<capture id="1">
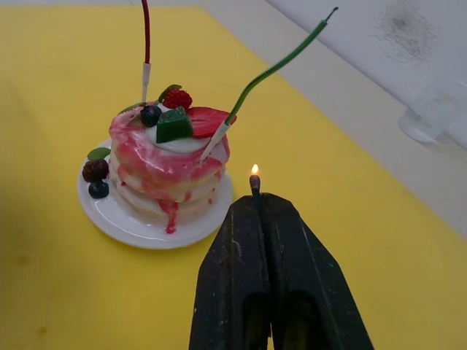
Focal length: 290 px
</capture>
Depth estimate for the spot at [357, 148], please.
37.8 centimetres
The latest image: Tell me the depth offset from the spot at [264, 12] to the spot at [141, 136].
-48.9 centimetres
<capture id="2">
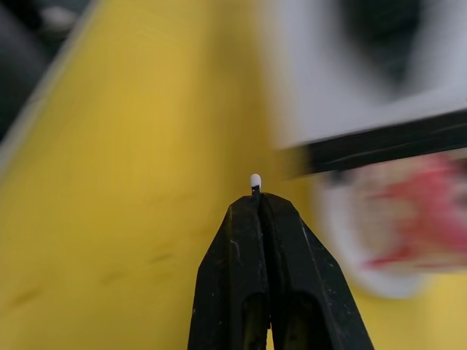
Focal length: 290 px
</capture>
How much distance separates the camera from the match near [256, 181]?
10.7 centimetres
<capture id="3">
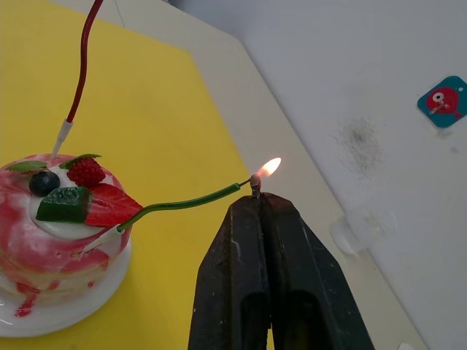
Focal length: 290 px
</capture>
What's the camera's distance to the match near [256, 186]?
9.8 centimetres
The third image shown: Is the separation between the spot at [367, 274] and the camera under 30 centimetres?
no
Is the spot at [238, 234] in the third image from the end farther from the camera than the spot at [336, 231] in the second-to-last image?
no
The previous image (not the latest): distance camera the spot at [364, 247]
18.1 centimetres
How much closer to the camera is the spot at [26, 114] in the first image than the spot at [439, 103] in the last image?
24.8 centimetres
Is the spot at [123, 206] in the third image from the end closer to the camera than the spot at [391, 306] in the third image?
yes
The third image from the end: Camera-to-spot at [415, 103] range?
48.8 centimetres
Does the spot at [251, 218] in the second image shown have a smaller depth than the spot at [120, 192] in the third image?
yes
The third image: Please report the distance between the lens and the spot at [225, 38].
77.1 centimetres
